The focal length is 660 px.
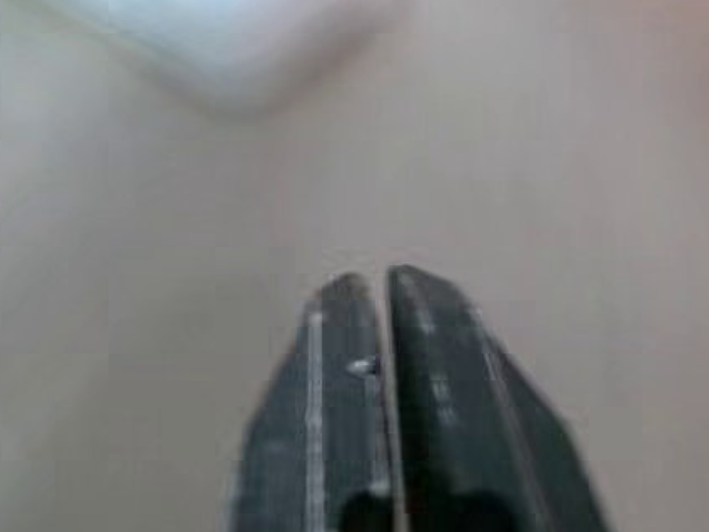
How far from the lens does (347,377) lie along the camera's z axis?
0.235 ft

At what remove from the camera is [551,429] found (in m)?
0.070

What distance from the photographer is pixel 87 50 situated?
19.0cm

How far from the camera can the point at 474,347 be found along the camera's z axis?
0.076 meters

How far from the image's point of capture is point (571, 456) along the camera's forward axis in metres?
0.069
